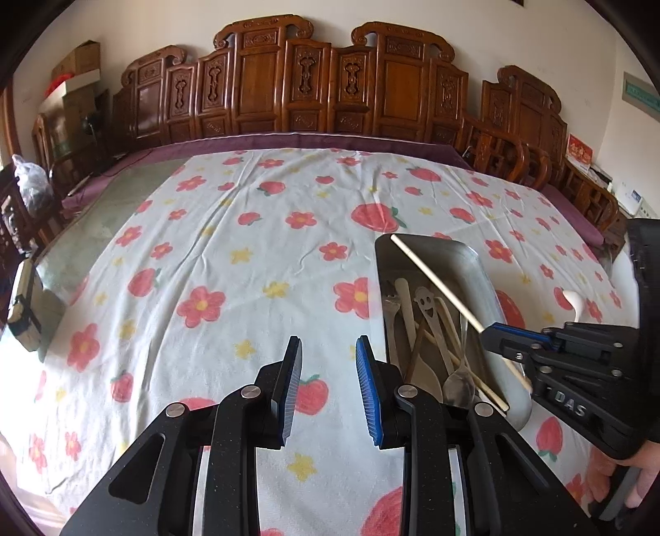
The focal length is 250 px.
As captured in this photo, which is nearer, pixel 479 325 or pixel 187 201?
pixel 479 325

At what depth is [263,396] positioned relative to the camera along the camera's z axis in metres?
0.082

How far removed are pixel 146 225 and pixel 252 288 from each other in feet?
0.874

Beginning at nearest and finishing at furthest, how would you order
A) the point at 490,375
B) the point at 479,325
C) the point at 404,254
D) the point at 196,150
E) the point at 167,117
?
the point at 479,325, the point at 490,375, the point at 404,254, the point at 196,150, the point at 167,117

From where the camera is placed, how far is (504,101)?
864 mm

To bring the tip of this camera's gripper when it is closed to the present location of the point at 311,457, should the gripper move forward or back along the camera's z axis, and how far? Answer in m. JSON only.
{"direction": "forward", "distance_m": 0.029}

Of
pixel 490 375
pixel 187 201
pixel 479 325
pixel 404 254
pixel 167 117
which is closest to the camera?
pixel 479 325

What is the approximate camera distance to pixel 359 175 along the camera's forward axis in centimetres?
47.2

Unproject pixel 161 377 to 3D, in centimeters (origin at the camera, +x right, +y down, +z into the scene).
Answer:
(-15.9, 9.1, 18.9)

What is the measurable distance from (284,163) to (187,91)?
1.096 m

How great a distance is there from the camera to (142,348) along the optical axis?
205 mm

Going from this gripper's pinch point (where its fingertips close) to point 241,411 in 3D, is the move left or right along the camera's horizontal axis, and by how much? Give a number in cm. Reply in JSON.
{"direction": "left", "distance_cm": 2.9}

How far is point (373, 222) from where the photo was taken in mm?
363

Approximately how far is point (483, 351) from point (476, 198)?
0.384 metres

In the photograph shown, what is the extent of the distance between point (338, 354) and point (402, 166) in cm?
47.9

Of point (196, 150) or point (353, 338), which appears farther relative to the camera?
point (196, 150)

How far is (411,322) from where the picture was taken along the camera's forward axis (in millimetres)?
231

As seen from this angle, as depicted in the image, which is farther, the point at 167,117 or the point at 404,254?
the point at 167,117

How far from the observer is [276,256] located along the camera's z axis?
30.5 centimetres

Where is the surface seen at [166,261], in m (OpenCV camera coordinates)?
(-0.220, -0.027, 0.292)

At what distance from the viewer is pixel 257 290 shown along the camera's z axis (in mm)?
267

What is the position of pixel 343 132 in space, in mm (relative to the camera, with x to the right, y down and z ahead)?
(69, -720, 1078)

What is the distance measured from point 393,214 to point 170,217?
37.4 cm

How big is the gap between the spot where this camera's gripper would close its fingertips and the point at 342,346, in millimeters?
102

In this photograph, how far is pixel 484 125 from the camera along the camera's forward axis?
2.588ft

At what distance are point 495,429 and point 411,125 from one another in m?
1.310

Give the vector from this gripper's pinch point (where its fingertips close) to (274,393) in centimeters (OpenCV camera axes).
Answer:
(-2.0, 0.6, -4.6)
